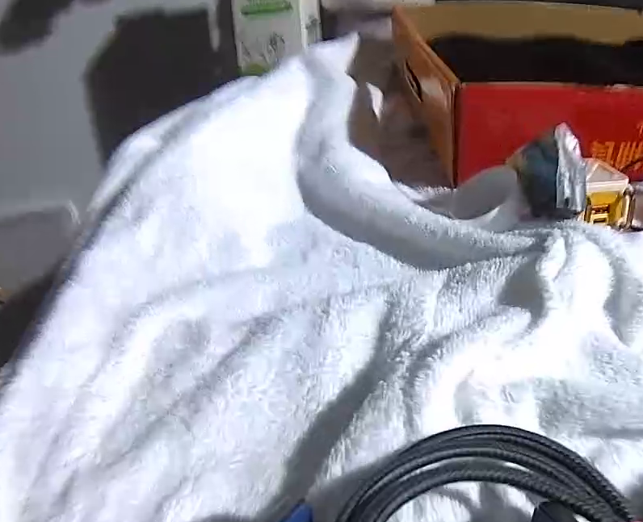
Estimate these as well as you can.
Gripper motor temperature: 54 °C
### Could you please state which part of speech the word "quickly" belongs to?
The word "quickly" is an adverb.

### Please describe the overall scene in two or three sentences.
A rumpled, fluffy white fabric covers most of the view, with a coiled black cable resting on it in the foreground. Behind it are an open red box and a few small items, while a pale carton stands near the top. Bright light casts dark shadows on the grey surface at the left.

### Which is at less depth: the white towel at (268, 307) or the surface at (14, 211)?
The white towel at (268, 307)

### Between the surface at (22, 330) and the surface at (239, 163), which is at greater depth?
The surface at (22, 330)

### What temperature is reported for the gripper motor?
It is 54 °C.

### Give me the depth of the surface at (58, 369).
22.5 cm

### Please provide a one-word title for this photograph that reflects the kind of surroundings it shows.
Clutter

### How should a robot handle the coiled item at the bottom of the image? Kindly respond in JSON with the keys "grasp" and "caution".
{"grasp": "Close gently around several loops of the coil together", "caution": "Avoid pulling a single loop, as the coil may tangle or unravel"}

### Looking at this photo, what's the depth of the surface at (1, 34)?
77.2 cm

